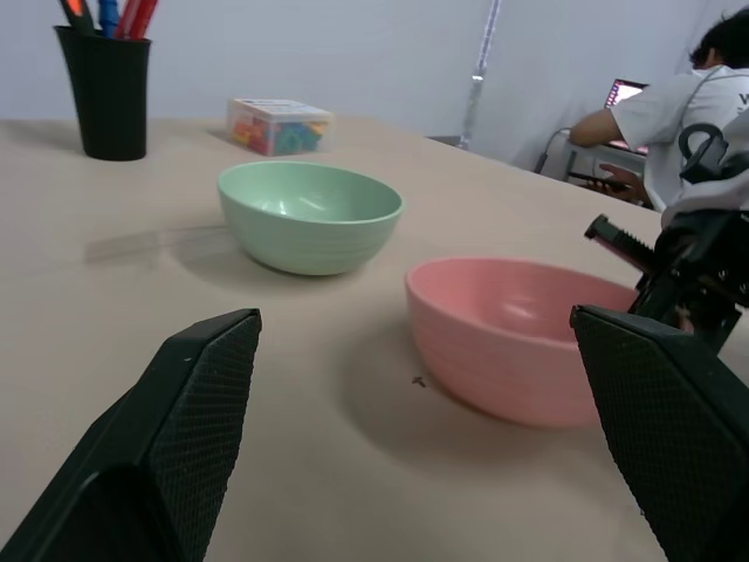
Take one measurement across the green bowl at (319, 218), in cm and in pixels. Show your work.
Physical span ≈ 11.0 cm
Edge pixels: (226, 218), (398, 218)
Span in pixels = 398 - 226 = 172 px
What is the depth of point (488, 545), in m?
0.167
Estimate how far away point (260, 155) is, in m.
0.604
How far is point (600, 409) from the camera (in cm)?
9.1
